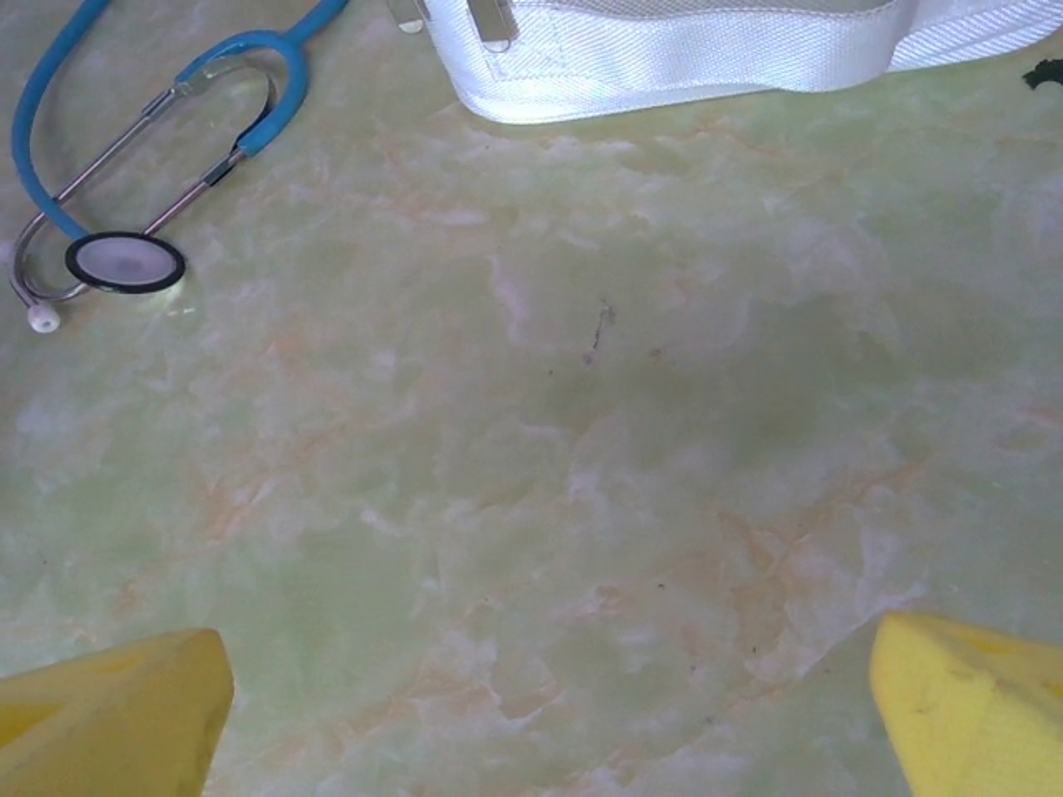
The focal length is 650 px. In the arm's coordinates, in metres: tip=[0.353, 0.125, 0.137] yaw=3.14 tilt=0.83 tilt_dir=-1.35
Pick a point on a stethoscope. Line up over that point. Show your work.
Stethoscope: pixel (120, 261)
Going straight down, the gripper lands at: (642, 650)
Gap right in the picture ≈ -0.216 m
Gap up in the picture ≈ 0.168 m
Picture right, in the arm's axes = (cos(yaw), sin(yaw)) = (cos(3.14), sin(3.14)) = (-1.000, 0.002)
Picture up, in the arm's axes = (-sin(yaw), cos(yaw)) = (-0.002, -1.000)
Move = gap right * picture right + gap up * picture up = -0.216 * (-1.000, 0.002) + 0.168 * (-0.002, -1.000) = (0.216, -0.168) m
Goal = tip + move = (0.353, 0.125) + (0.216, -0.168) = (0.569, -0.043) m
Distance to move = sqrt(0.216^2 + (-0.168)^2) = 0.274 m
Lined up before moving (within 0.02 m)? 0.274 >= 0.02, so no
